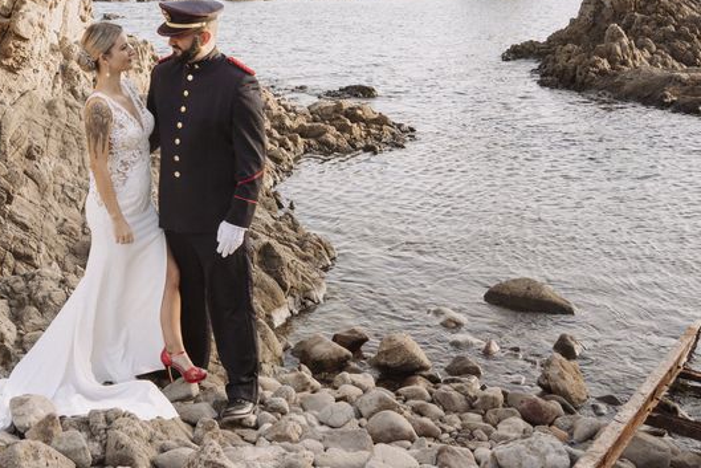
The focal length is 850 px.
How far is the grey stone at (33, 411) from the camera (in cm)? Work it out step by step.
Endpoints: (12, 425), (51, 402)
Real size ~ 26.8 cm
Size in the image = sqrt((51 - 12)**2 + (425 - 402)**2) = 45 px
Depth = focal length * real size / size in the image = 850 * 26.8 / 45 = 506.2 cm
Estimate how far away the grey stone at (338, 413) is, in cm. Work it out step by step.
Endpoints: (317, 414), (355, 414)
Real size ~ 30.4 cm
Size in the image = 355 - 317 = 38 px
Depth = focal length * real size / size in the image = 850 * 30.4 / 38 = 680.0 cm
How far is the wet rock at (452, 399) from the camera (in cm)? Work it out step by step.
Endpoints: (433, 392), (469, 409)
Real size ~ 39.6 cm
Size in the image = sqrt((469 - 433)**2 + (409 - 392)**2) = 40 px
Depth = focal length * real size / size in the image = 850 * 39.6 / 40 = 841.5 cm
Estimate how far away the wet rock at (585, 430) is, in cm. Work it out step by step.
Endpoints: (572, 424), (605, 424)
Real size ~ 29.7 cm
Size in the image = 605 - 572 = 33 px
Depth = focal length * real size / size in the image = 850 * 29.7 / 33 = 765.0 cm
